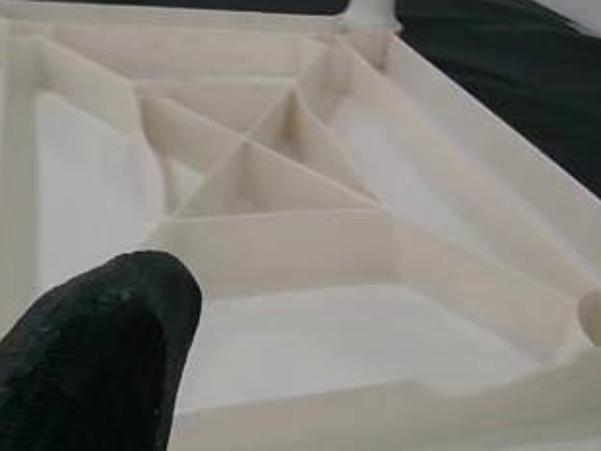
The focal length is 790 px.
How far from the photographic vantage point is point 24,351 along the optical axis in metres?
0.076

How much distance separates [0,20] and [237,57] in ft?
0.501

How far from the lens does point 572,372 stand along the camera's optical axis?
257mm

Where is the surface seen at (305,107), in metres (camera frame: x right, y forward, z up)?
(0.004, 0.468, 0.070)

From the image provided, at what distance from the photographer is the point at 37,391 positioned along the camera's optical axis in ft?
0.238

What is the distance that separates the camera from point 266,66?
0.572m

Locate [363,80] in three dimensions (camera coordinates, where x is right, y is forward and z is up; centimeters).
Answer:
(4.6, 57.0, 10.6)

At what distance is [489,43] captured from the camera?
2.516 feet

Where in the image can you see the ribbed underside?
(270, 250)

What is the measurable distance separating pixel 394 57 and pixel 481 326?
0.349 metres

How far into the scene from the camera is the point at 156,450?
0.090 metres

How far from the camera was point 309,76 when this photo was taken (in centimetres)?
54.5

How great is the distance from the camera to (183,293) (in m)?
0.099
